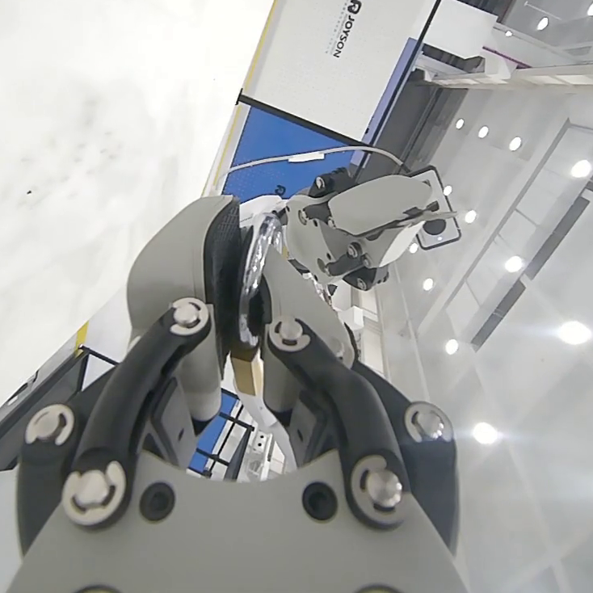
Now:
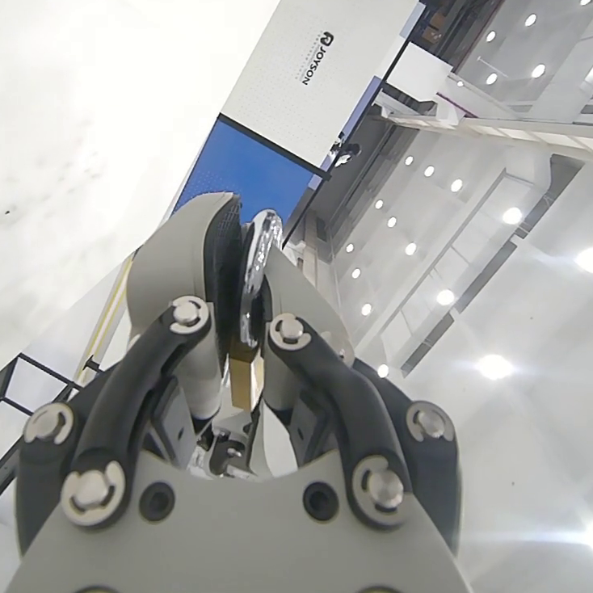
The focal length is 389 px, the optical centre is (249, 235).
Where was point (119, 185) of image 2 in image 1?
[141, 167]
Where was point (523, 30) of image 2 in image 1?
out of view
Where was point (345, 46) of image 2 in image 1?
[374, 11]
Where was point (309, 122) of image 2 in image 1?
[345, 96]
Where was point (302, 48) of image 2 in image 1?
[329, 20]
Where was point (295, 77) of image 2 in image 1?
[325, 51]
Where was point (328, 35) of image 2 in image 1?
[355, 3]
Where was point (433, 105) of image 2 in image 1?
[480, 60]
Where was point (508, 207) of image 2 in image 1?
[576, 160]
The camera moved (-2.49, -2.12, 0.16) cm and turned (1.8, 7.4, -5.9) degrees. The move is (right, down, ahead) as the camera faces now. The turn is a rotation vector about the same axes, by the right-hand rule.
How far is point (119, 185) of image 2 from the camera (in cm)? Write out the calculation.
Same point in image 1: (141, 167)
Lens distortion: small
Corrected for the turn = (141, 167) rotated by (-1.8, -7.4, 5.9) degrees = (93, 163)
Disparity in x = 93 − 119 = -26 px
Pixels from centre = 93 − 249 = -156 px
Depth = (focal length × move right − pixels from centre × move ahead) ÷ disparity = (389 × (-2.49) − (-156) × 0.16) ÷ (-26) = (-968.61 − (-24.96)) ÷ (-26) = -943.65 ÷ (-26) = 36.3 cm
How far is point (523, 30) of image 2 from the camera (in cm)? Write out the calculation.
Same point in image 1: out of view, so can't triangulate
Depth by eye ≈ 842.3 cm
